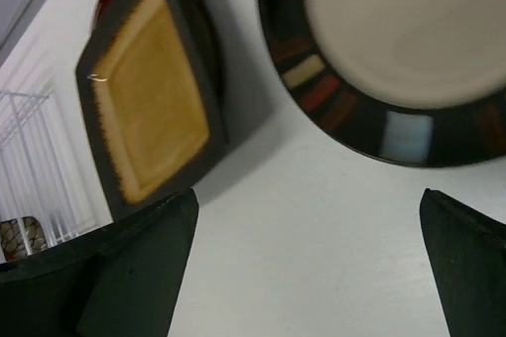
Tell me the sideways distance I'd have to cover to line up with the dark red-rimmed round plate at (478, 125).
88 mm right
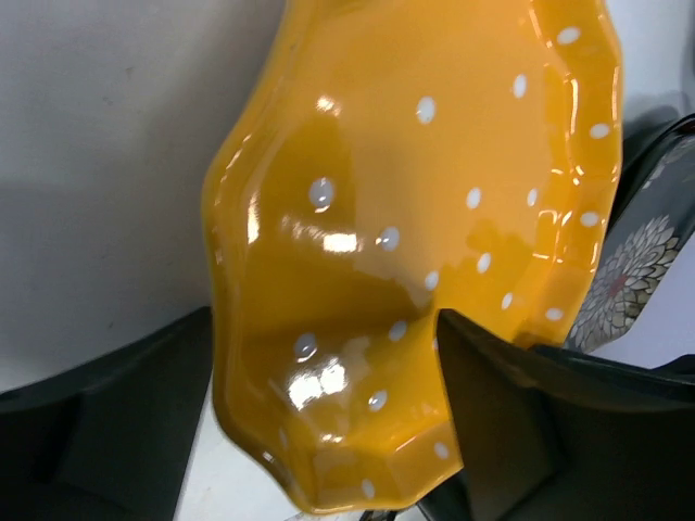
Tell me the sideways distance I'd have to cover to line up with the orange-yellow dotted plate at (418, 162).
31 mm right
